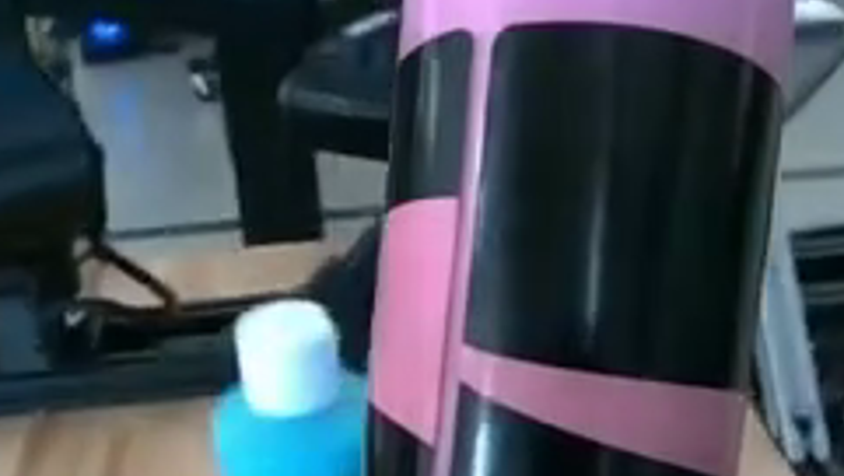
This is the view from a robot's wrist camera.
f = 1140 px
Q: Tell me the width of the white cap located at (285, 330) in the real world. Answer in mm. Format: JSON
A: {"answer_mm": 26}
